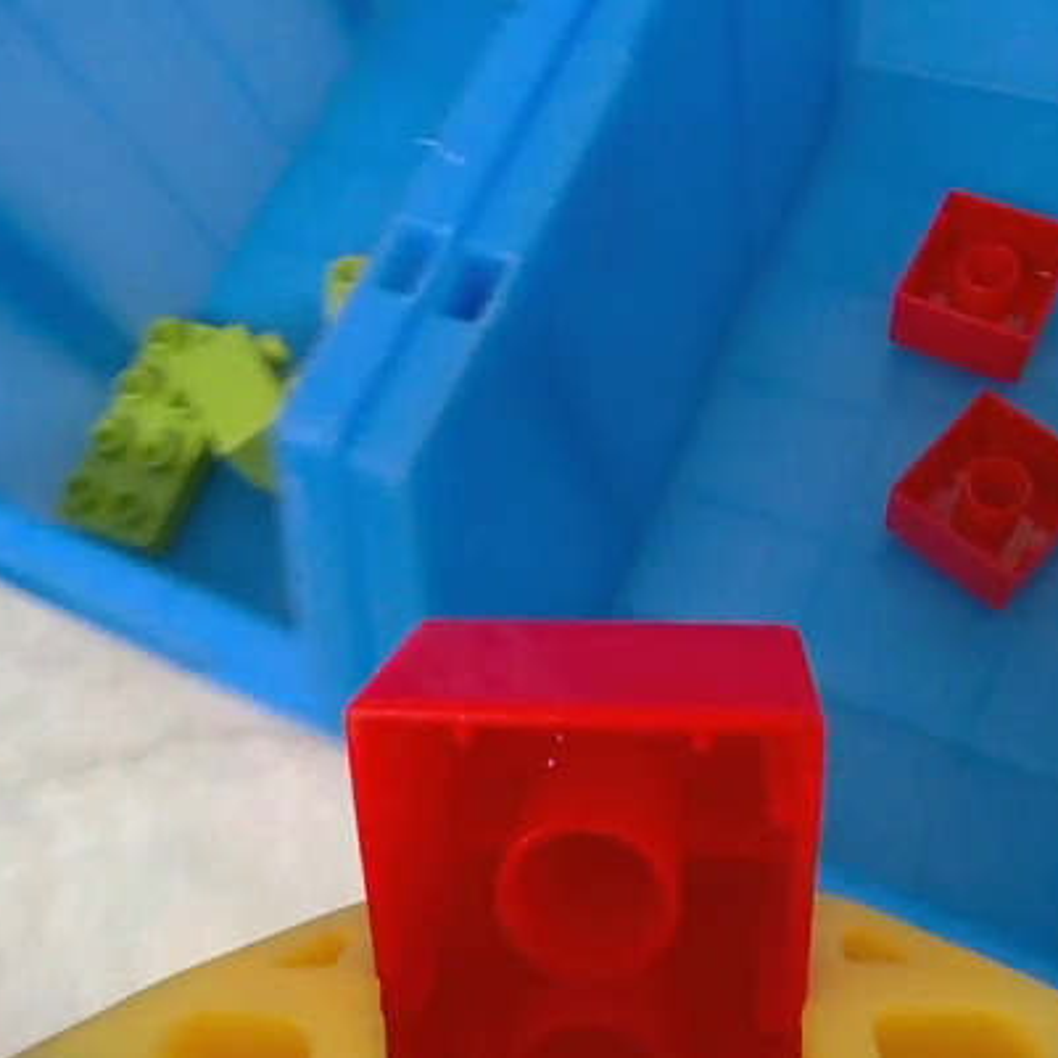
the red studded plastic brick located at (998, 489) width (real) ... 0.032 metres.
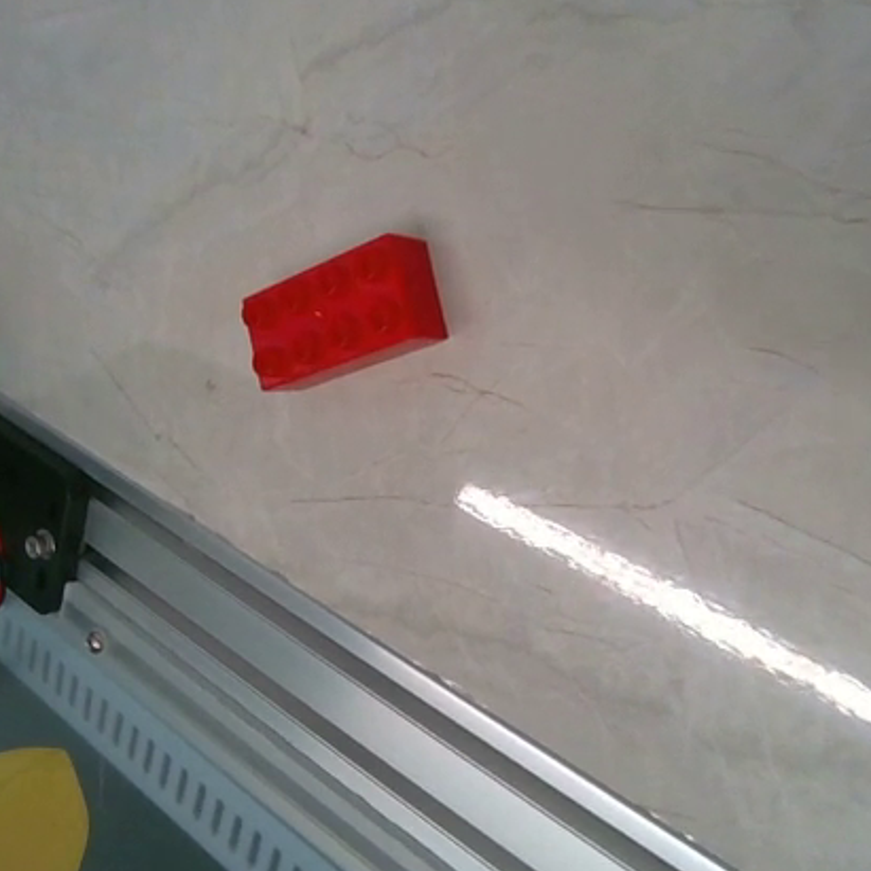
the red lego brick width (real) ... 0.033 metres.
